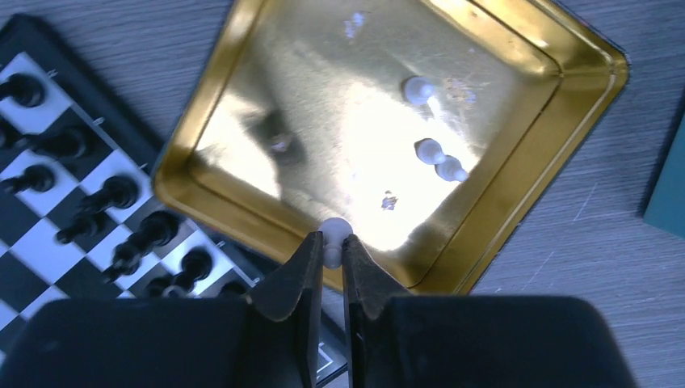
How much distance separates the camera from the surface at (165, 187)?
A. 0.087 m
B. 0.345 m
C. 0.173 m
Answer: C
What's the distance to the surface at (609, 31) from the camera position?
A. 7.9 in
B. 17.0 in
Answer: A
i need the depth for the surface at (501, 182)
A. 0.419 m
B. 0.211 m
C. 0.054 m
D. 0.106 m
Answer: B
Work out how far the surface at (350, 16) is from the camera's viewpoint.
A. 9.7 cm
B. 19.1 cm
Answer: B
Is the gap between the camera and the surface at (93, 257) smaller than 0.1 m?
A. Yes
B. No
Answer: B
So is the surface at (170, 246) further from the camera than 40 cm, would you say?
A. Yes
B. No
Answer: B
